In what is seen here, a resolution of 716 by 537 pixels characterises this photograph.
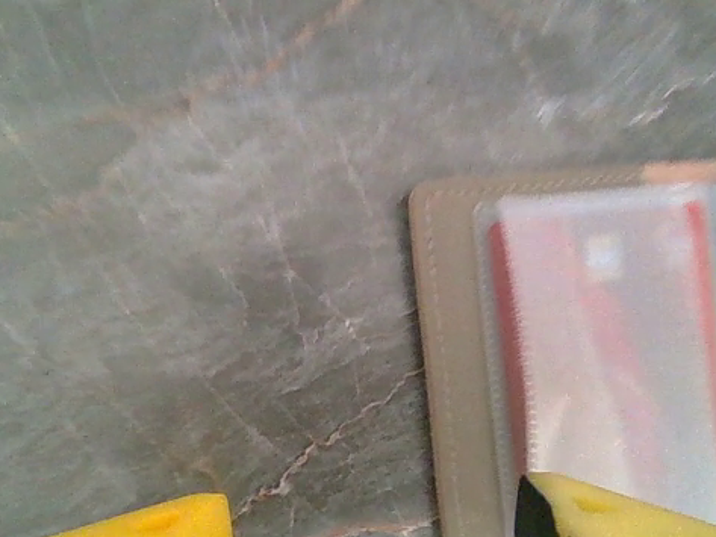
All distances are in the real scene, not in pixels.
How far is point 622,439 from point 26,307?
135 millimetres

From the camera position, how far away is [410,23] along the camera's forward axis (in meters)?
0.141

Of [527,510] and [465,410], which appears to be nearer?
[527,510]

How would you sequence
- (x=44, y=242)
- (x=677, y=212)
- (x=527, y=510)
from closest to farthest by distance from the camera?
(x=527, y=510), (x=44, y=242), (x=677, y=212)

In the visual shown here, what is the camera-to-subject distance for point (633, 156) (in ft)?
0.488

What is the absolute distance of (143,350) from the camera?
12.8cm

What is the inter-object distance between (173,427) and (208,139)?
0.208 ft

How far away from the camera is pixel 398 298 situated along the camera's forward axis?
13.8 centimetres

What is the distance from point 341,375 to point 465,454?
35 millimetres

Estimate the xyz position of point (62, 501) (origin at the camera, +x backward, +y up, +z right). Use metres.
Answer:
(-0.124, -0.049, -0.062)

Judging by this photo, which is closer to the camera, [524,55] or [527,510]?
[527,510]

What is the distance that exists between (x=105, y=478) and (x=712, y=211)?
0.516 feet

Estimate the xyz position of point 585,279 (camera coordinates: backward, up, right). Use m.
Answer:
(-0.137, -0.003, 0.053)

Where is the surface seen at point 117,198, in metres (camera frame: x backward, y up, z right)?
(-0.129, 0.015, -0.052)

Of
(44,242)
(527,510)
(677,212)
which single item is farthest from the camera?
(677,212)

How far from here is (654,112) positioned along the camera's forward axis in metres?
0.150

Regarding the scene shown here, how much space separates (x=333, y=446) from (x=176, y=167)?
0.071 meters

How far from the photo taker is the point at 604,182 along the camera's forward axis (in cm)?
14.7

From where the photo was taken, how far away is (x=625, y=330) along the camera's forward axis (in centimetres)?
13.7

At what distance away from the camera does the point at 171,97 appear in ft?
0.432

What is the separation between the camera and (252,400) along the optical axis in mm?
131

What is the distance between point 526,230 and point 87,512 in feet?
0.377

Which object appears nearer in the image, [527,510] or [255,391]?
[527,510]
